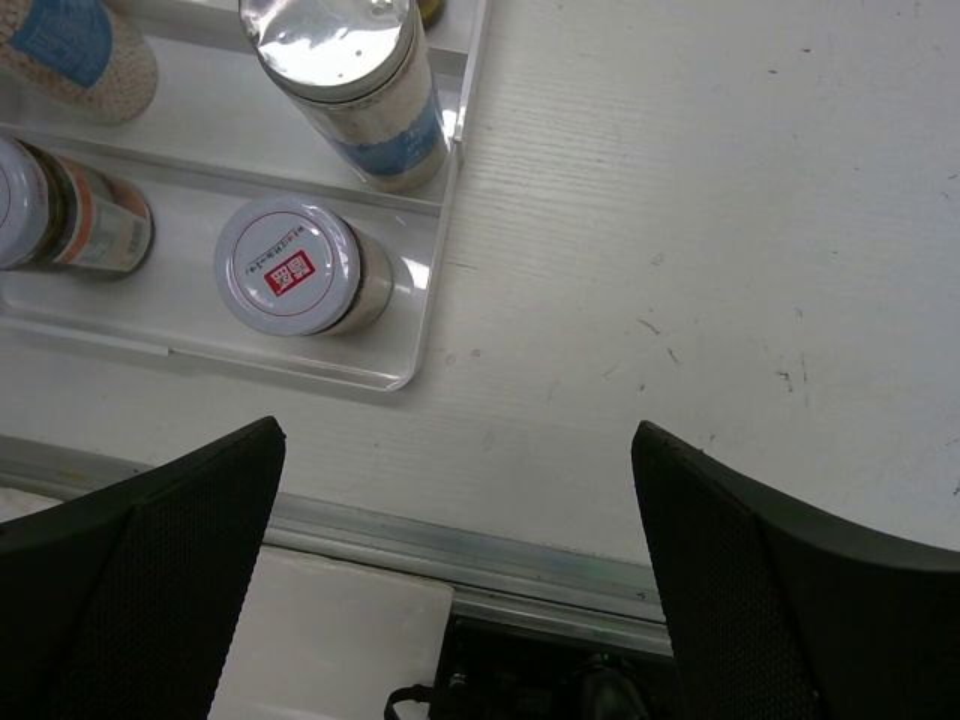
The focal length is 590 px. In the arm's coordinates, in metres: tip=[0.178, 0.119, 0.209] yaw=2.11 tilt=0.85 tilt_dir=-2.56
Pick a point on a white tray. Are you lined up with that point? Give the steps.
White tray: at (420, 324)
Spot straight below the gripper: (486, 382)
Offset right in the picture ≈ -0.034 m
Offset up in the picture ≈ 0.032 m
Picture right, in the arm's axes = (cos(yaw), sin(yaw)) = (cos(2.11), sin(2.11)) = (-0.513, 0.858)
Picture up, in the arm's axes = (-sin(yaw), cos(yaw)) = (-0.858, -0.513)
Move = offset right · picture right + offset up · picture up = -0.034 · (-0.513, 0.858) + 0.032 · (-0.858, -0.513) = (-0.010, -0.046) m
New position = tip + move = (0.178, 0.119) + (-0.010, -0.046) = (0.168, 0.073) m
Distance to move = √((-0.010)² + (-0.046)²) = 0.047 m
Lined up (within 0.02 m)? 0.047 ≥ 0.02, so no
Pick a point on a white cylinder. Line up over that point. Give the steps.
White cylinder: at (353, 75)
Spot straight below the gripper: (486, 382)
Offset right in the picture ≈ -0.039 m
Offset up in the picture ≈ 0.110 m
Picture right, in the arm's axes = (cos(yaw), sin(yaw)) = (cos(2.11), sin(2.11)) = (-0.513, 0.858)
Picture up, in the arm's axes = (-sin(yaw), cos(yaw)) = (-0.858, -0.513)
Move = offset right · picture right + offset up · picture up = -0.039 · (-0.513, 0.858) + 0.110 · (-0.858, -0.513) = (-0.074, -0.090) m
New position = tip + move = (0.178, 0.119) + (-0.074, -0.090) = (0.104, 0.029) m
Distance to move = √((-0.074)² + (-0.090)²) = 0.117 m
Lined up to begin with (within 0.02 m)? 0.117 ≥ 0.02, so no
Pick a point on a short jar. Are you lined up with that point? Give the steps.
Short jar: at (290, 270)
Spot straight below the gripper: (486, 382)
Offset right in the picture ≈ -0.080 m
Offset up in the picture ≈ 0.053 m
Picture right, in the arm's axes = (cos(yaw), sin(yaw)) = (cos(2.11), sin(2.11)) = (-0.513, 0.858)
Picture up, in the arm's axes = (-sin(yaw), cos(yaw)) = (-0.858, -0.513)
Move = offset right · picture right + offset up · picture up = -0.080 · (-0.513, 0.858) + 0.053 · (-0.858, -0.513) = (-0.004, -0.096) m
New position = tip + move = (0.178, 0.119) + (-0.004, -0.096) = (0.174, 0.023) m
Distance to move = √((-0.004)² + (-0.096)²) = 0.096 m
Lined up (within 0.02 m)? 0.096 ≥ 0.02, so no
